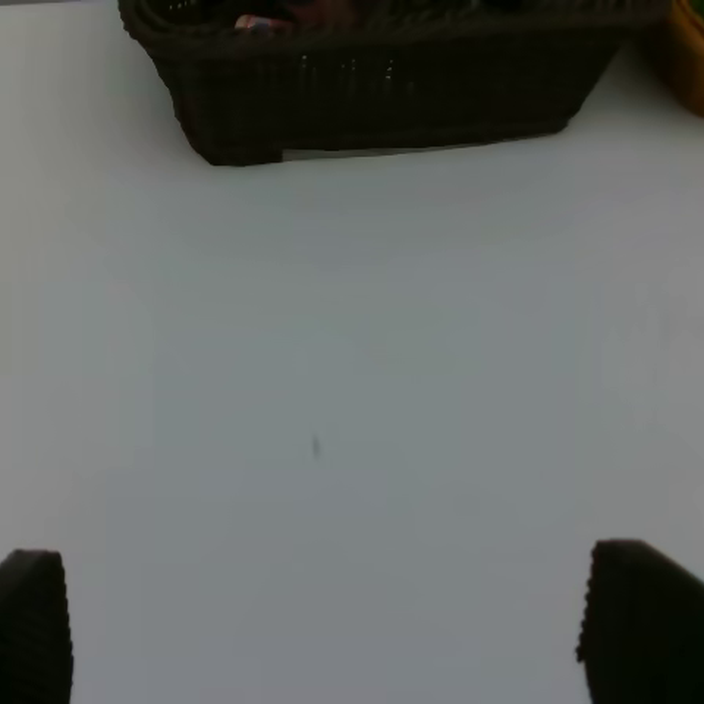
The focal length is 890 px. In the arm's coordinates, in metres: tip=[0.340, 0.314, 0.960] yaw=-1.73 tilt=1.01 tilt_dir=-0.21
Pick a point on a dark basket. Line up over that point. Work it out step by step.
Dark basket: at (382, 88)
Spot straight below the gripper: below the picture
Offset right in the picture ≈ 0.060 m
Offset up in the picture ≈ 0.359 m
Picture right, in the arm's axes = (cos(yaw), sin(yaw)) = (cos(-1.73), sin(-1.73)) = (-0.159, -0.987)
Picture up, in the arm's axes = (-sin(yaw), cos(yaw)) = (0.987, -0.159)
Move = offset right · picture right + offset up · picture up = 0.060 · (-0.159, -0.987) + 0.359 · (0.987, -0.159) = (0.345, -0.116) m
Goal = tip + move = (0.340, 0.314) + (0.345, -0.116) = (0.685, 0.198) m
Length of the move = √(0.345² + (-0.116)²) = 0.364 m
Lined up before moving (within 0.02 m)? 0.364 ≥ 0.02, so no
